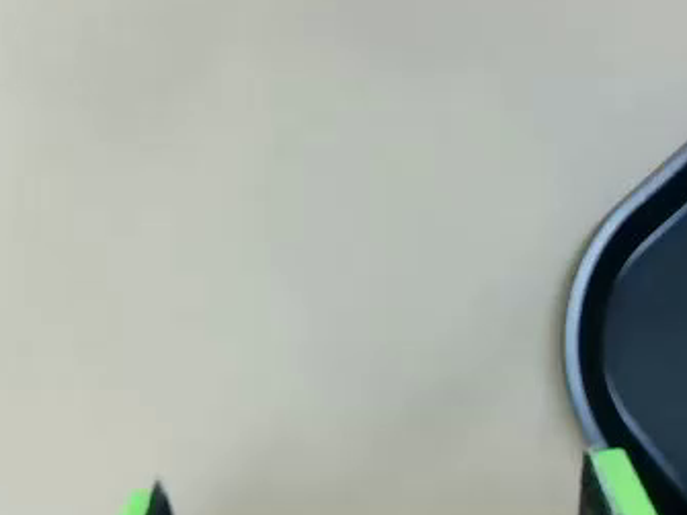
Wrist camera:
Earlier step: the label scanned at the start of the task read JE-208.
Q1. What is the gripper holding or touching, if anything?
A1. Nothing is seen between its tips, though the right tip overlaps the dark tray in view and may or may not be touching it.

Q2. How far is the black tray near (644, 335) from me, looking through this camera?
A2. The camera is 9.0 inches from the black tray near (644, 335).

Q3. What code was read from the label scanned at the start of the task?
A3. JE-208

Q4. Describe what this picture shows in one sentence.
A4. A mostly empty pale beige surface with part of a dark, rounded-corner tray at the right edge and two green-marked gripper tips at the bottom.

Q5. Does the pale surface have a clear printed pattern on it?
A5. No, it looks plain, with only soft, blurry changes in shade.

